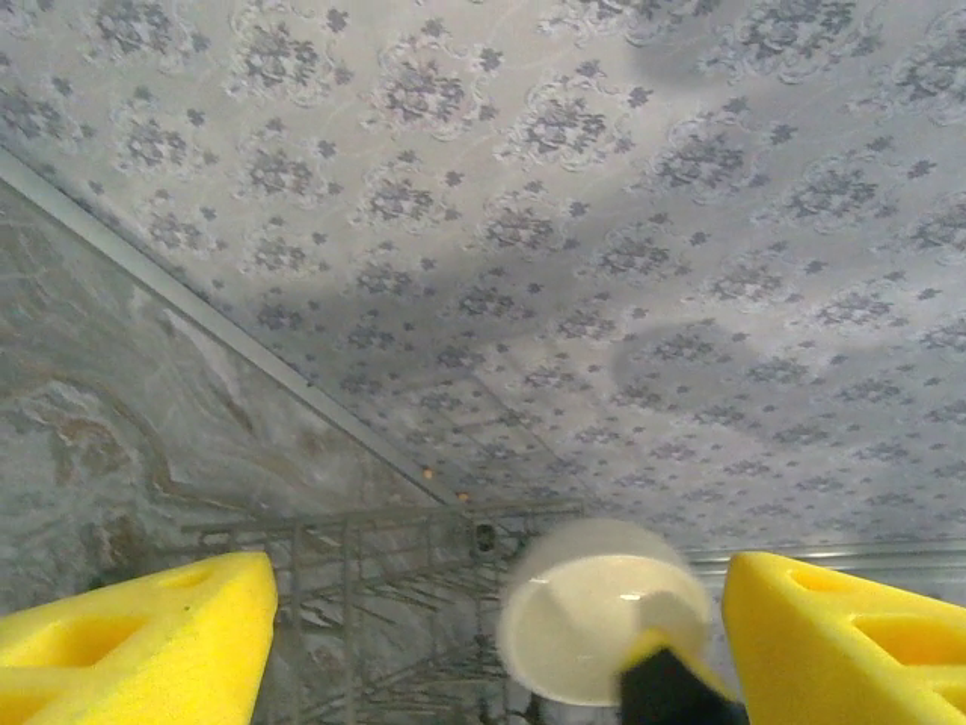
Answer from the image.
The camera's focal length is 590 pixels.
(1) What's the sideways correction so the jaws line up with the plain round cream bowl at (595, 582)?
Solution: right: 0.052 meters
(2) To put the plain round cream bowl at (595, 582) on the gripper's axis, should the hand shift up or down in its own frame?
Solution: down
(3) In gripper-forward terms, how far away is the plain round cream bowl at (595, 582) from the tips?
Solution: roughly 0.164 meters
